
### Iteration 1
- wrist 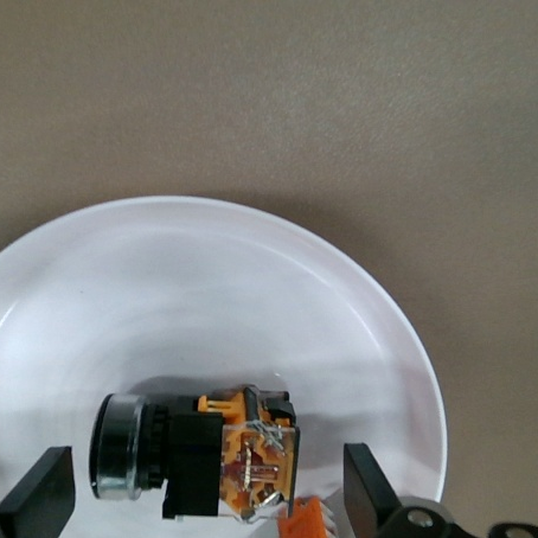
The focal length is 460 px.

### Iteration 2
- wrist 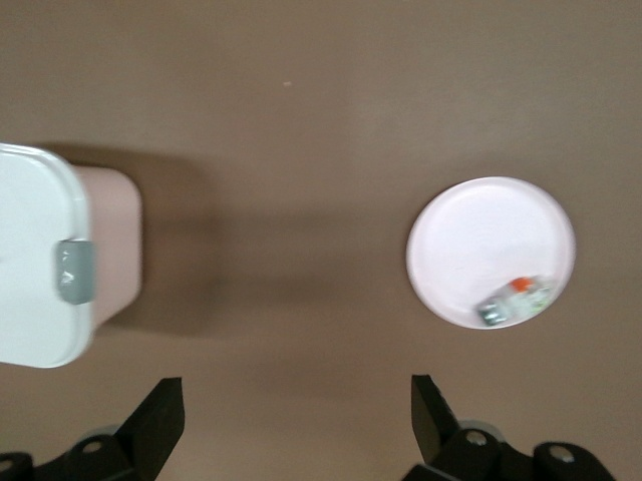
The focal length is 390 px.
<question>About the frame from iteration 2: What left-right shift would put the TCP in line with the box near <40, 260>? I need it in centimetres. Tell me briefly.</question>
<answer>Roughly 27.5 cm to the left for the box near <40, 260>.</answer>
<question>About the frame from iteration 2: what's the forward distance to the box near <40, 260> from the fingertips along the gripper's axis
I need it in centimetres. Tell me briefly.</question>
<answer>23.4 cm along the approach axis.</answer>
